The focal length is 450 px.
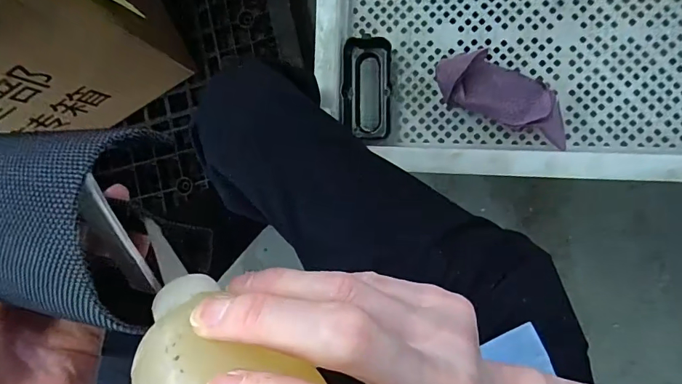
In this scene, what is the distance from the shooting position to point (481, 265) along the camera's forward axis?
0.378m

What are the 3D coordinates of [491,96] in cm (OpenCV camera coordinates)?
(15.1, -9.6, 44.7)

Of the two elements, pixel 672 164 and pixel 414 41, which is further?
pixel 414 41

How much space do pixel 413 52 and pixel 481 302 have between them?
0.270 meters

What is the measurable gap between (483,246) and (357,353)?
279mm

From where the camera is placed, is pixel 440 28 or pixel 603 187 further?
pixel 603 187

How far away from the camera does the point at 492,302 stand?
0.366m

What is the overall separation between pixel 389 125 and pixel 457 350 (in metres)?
0.343

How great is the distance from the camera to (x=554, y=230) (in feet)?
3.000

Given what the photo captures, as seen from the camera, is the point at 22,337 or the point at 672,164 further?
the point at 672,164

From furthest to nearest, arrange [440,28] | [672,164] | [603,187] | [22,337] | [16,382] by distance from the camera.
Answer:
[603,187] > [440,28] > [672,164] > [22,337] > [16,382]

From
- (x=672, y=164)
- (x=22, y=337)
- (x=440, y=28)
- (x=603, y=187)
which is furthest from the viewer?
(x=603, y=187)

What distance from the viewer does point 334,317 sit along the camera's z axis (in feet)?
0.464

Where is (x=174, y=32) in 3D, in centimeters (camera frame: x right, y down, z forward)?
(-33.5, -32.2, 89.9)

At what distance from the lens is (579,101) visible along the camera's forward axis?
45.4cm

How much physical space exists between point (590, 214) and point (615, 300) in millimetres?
182

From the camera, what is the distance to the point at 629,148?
0.447 m

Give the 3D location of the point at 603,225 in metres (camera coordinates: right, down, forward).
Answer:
(0.528, 0.068, 0.894)

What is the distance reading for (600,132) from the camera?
0.452 metres

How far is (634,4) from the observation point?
0.441 meters

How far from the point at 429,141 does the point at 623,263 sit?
2.155ft

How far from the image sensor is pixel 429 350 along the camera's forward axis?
165 millimetres

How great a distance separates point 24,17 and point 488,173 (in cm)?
60.3
